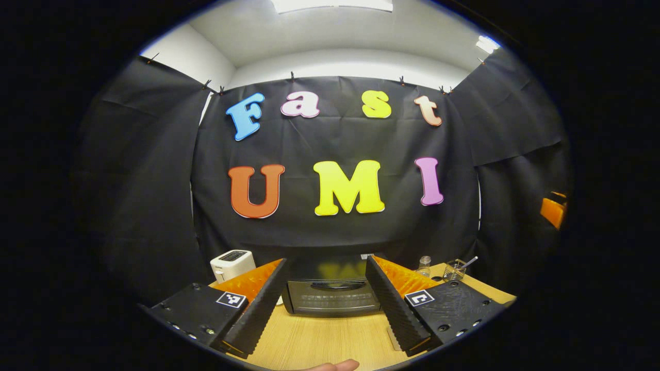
Q1. i need the depth for the spot at pixel (419, 170)
Answer in a sentence.
A1. Its depth is about 79.0 centimetres.

Q2. Distance of the electric oven @ (330, 293) from the lens? Tell me briefly.
A2. Looks like 35.4 centimetres.

Q3. Estimate the distance between the camera and the spot at pixel (274, 250). Answer in a sentence.
A3. It's roughly 71.1 centimetres from the lens.

Q4. Report the depth value at the spot at pixel (273, 101). Tell me briefly.
A4. Looks like 84.7 centimetres.

